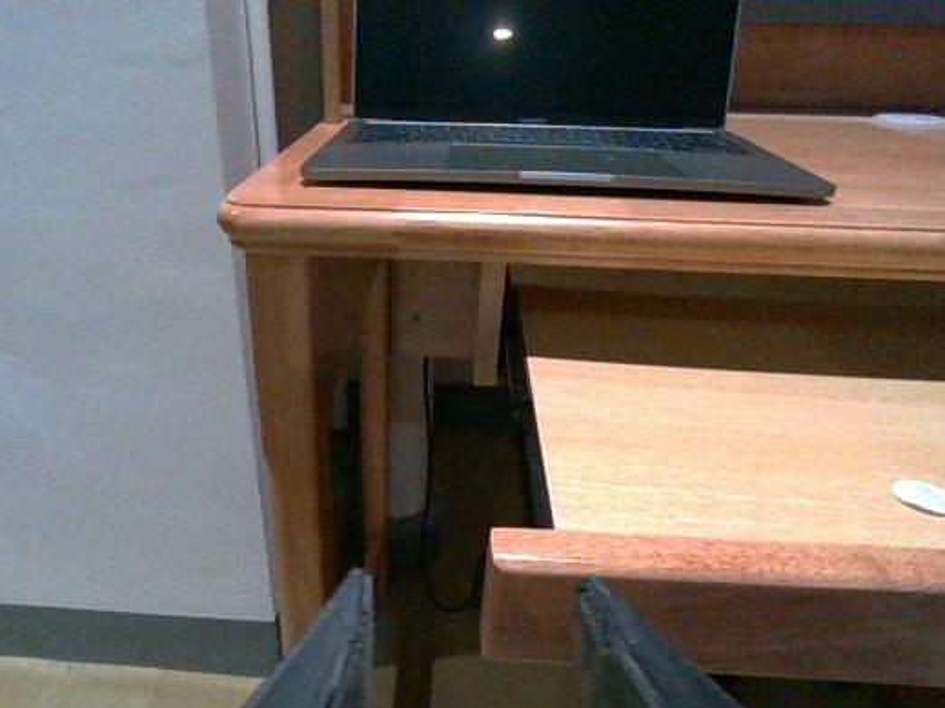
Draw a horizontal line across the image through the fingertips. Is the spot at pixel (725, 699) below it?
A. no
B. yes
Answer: B
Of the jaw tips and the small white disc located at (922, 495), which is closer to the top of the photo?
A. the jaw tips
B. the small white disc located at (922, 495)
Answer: B
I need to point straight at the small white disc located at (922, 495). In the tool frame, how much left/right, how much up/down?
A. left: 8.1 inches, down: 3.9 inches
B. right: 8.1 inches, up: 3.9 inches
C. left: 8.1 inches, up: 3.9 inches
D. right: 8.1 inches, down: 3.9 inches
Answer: D
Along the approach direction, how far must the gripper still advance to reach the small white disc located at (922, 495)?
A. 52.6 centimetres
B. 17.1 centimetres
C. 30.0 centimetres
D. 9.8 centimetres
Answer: B
